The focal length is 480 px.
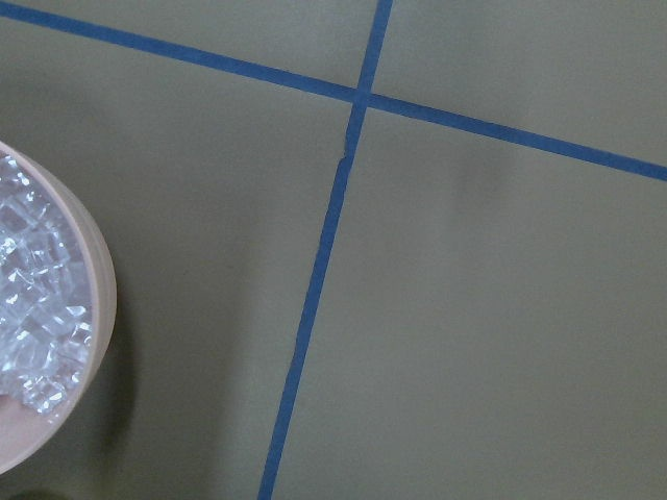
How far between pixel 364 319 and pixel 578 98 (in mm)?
222

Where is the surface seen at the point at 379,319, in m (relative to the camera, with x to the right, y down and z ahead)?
(0.033, 0.052, 0.354)

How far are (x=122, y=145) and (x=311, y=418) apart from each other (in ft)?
0.785

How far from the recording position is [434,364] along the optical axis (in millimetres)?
357

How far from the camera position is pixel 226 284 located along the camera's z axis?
1.144ft

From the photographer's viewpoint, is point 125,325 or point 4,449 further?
point 125,325

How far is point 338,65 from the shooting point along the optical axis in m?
0.340

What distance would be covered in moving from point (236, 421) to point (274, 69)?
25.6cm

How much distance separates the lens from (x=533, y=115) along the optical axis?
346 mm

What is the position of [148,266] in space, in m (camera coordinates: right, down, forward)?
(-0.134, 0.013, 0.346)

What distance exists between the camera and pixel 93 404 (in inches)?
13.85

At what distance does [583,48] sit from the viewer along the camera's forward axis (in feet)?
1.126

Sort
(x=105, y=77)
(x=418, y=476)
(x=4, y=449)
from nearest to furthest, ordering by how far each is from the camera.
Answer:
1. (x=4, y=449)
2. (x=105, y=77)
3. (x=418, y=476)

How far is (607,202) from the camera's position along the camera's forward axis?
351mm

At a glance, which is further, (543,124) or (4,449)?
(543,124)

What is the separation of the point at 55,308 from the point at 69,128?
0.131 meters

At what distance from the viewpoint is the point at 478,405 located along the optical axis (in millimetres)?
360

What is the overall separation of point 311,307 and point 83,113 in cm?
21.1

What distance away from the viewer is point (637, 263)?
355 mm

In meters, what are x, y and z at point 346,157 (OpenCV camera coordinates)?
(0.008, -0.065, 0.345)

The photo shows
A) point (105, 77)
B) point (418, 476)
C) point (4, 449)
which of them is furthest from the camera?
point (418, 476)

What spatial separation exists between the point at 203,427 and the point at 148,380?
5.3 cm
